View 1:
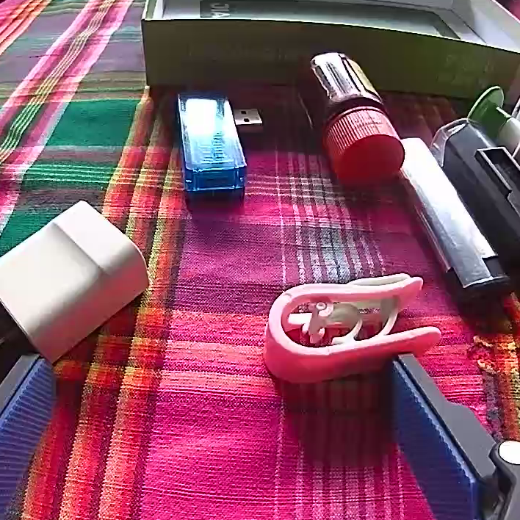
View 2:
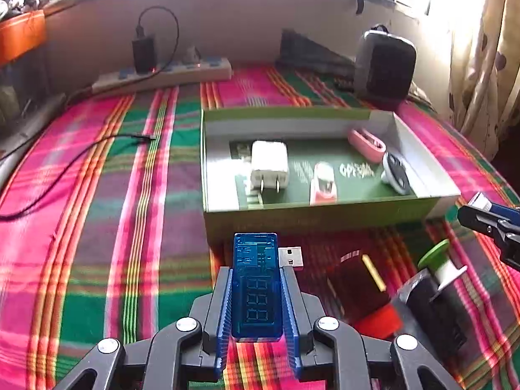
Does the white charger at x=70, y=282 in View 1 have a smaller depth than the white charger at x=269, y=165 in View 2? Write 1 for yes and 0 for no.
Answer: 1
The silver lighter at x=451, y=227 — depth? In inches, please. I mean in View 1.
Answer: 5.6 in
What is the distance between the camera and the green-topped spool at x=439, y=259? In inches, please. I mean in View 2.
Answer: 6.2 in
